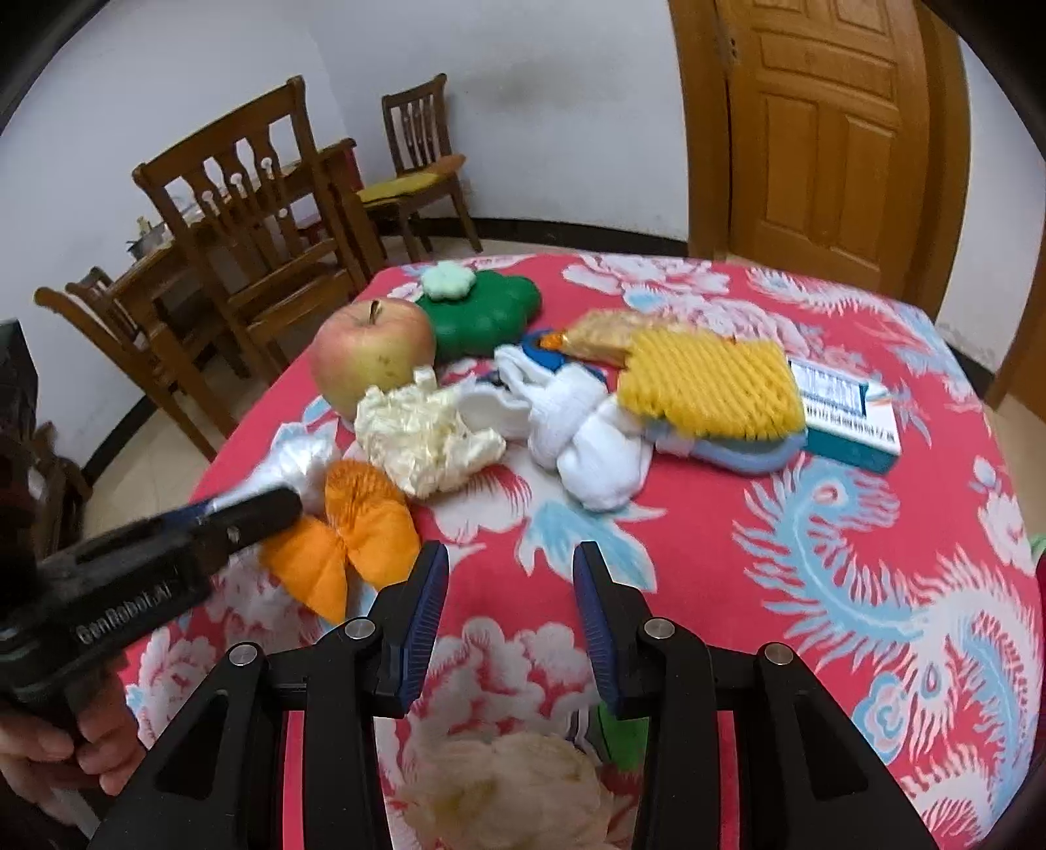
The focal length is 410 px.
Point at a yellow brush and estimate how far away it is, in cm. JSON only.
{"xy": [712, 386], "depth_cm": 15.0}
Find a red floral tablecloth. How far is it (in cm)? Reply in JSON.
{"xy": [752, 524], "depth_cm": 14.4}
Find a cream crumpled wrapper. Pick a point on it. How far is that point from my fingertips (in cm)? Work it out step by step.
Where the fingertips would meet: pixel (516, 559), depth ≈ 12.9 cm
Cream crumpled wrapper: pixel (424, 439), depth ≈ 15.5 cm
Ahead = object depth - fingertip depth = 15.5 - 12.9 = 2.6 cm
Right of the fingertips ≈ -3.6 cm
Down from the fingertips ≈ -4.0 cm
Distance = √(ahead² + right² + down²) = √(2.6² + (-3.6)² + (-4.0)²) = 6.0 cm
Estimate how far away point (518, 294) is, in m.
0.256
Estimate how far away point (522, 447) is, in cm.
19.7
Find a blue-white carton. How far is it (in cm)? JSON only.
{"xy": [850, 417], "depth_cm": 14.3}
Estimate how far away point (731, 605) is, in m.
0.126
